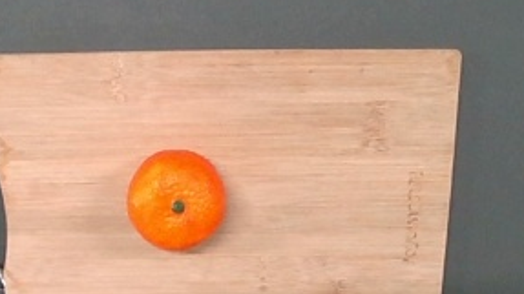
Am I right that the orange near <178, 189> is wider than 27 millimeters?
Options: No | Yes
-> Yes
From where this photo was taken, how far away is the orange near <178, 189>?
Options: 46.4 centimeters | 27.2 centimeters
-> 46.4 centimeters
